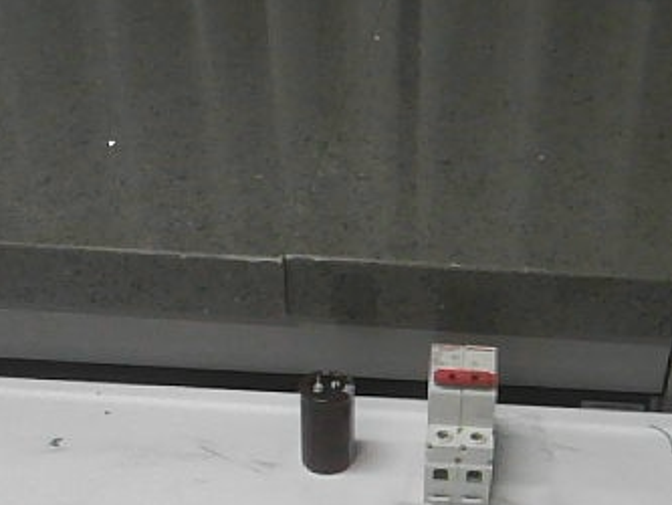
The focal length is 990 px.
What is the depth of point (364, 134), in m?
0.71
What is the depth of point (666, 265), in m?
0.56
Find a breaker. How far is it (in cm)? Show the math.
Pixel: (463, 370)
Edge pixels: (457, 503), (465, 346)
Apparent size = √((465 − 457)² + (503 − 346)²) = 157 px
Real size ≈ 8.4 cm
Distance from the camera = focal length × real size / apparent size = 990 × 8.4 / 157 = 53.0 cm
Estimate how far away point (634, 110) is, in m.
0.77
